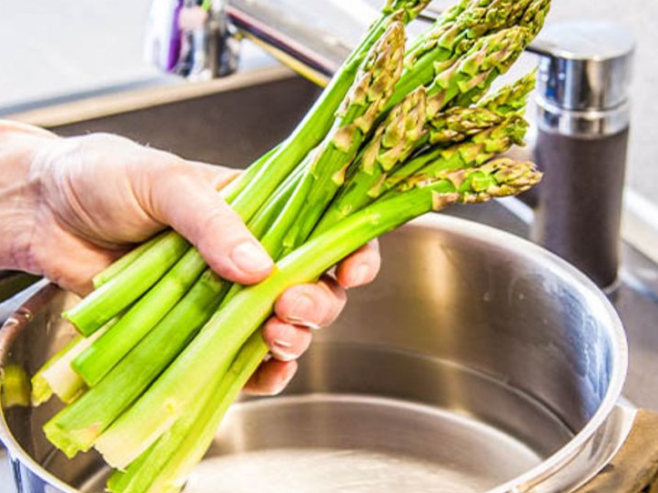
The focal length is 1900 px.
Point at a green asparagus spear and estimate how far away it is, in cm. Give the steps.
Position in the image: (267, 291)
Endpoints: (96, 443), (507, 159)
Span in the image = sqrt((507 - 96)**2 + (443 - 159)**2) = 500 px
True span ~ 18.5 cm
Distance from the camera = focal length * true span / span in the image = 1900 * 18.5 / 500 = 70.3 cm
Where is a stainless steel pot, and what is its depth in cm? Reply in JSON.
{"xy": [395, 419], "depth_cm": 83.1}
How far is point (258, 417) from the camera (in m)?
0.84
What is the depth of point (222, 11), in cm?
93.8
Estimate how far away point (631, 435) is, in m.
0.66
